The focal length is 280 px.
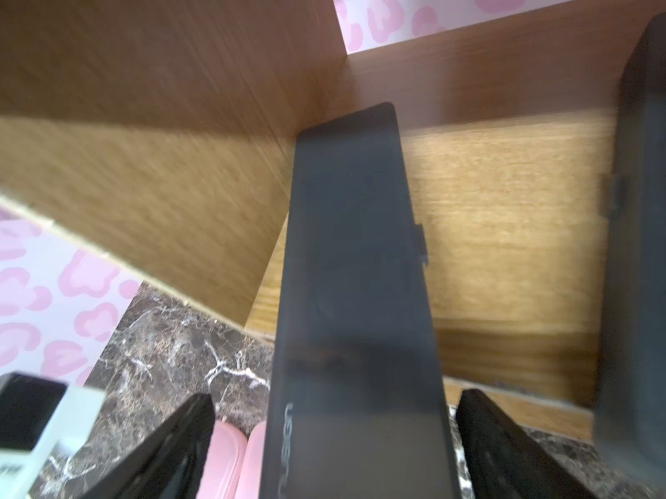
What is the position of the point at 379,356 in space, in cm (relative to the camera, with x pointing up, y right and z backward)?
(-3.8, 1.8, -10.6)

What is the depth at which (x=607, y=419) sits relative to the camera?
9.1cm

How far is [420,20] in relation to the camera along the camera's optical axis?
0.398m

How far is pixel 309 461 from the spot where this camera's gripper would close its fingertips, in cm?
1.9

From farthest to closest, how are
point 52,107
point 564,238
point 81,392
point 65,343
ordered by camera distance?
point 65,343, point 81,392, point 564,238, point 52,107

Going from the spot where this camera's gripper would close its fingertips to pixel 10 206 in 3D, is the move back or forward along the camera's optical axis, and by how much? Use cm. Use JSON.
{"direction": "back", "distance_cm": 1.9}

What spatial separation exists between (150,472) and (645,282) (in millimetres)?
157

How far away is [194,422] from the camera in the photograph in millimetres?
85

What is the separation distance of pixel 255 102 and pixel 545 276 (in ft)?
0.557

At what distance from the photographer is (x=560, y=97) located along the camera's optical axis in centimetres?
16.9

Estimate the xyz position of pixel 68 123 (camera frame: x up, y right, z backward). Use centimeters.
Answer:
(3.6, -8.2, -8.6)

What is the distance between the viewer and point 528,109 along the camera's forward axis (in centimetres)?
17.2

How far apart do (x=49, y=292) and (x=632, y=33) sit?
0.688m

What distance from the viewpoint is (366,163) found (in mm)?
160

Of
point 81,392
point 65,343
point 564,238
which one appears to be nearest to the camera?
point 564,238

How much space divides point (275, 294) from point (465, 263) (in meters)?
0.107

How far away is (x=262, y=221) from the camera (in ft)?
0.564

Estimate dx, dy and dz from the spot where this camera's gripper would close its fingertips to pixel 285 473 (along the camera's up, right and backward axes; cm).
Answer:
(-2.1, -1.6, -0.1)

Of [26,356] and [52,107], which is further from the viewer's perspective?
[26,356]

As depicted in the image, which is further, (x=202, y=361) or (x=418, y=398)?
(x=202, y=361)

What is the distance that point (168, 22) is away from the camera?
112 mm

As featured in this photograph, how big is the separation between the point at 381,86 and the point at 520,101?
104 millimetres

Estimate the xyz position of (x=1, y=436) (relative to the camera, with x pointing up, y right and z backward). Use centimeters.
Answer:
(-7.9, -14.9, -12.4)

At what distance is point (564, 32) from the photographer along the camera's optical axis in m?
0.195

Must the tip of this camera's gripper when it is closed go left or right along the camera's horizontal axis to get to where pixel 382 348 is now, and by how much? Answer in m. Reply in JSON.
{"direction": "right", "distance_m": 0.020}

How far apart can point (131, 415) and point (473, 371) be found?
43.9cm

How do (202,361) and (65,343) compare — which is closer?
(202,361)
